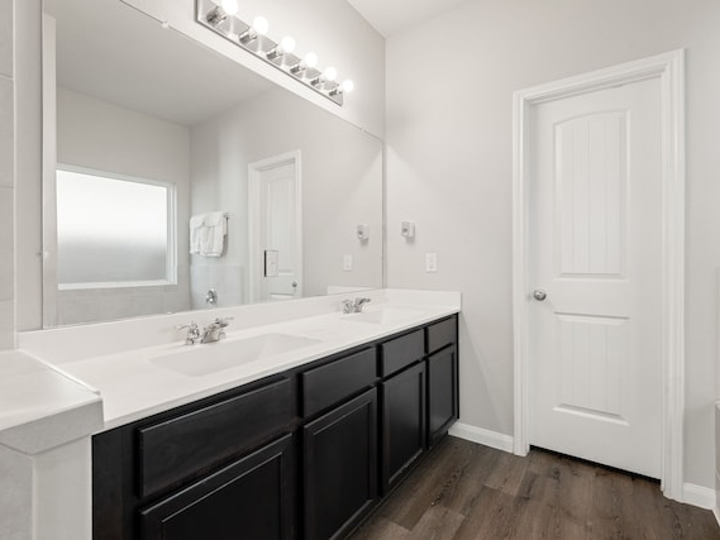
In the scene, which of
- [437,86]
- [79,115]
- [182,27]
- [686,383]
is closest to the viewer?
[79,115]

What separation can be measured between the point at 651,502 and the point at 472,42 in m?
2.57

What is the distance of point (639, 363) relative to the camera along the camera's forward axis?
6.16 feet

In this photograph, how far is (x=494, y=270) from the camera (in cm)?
220

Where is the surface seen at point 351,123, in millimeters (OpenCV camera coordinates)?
(-55, -913, 2337)

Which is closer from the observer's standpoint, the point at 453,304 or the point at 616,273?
the point at 616,273

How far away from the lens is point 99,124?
4.02ft

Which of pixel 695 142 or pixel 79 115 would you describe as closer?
pixel 79 115

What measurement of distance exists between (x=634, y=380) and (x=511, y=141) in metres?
1.40

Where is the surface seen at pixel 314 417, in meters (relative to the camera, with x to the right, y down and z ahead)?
(-0.15, 0.48, 1.23)

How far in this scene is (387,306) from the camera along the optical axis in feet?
7.90

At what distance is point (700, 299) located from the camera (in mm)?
1664

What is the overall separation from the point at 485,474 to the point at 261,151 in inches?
77.5

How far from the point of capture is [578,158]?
79.0 inches

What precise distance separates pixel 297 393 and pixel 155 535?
0.48m

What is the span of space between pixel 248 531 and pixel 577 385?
5.95 feet

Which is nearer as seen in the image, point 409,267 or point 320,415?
point 320,415

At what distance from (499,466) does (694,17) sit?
2.32 meters

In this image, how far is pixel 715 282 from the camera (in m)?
1.63

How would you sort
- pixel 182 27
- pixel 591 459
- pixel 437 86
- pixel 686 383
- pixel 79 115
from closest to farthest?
1. pixel 79 115
2. pixel 182 27
3. pixel 686 383
4. pixel 591 459
5. pixel 437 86

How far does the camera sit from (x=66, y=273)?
1.14 meters

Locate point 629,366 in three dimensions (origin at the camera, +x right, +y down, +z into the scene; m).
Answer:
(1.36, 0.49, 1.90)

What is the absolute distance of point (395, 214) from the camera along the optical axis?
2.57 meters
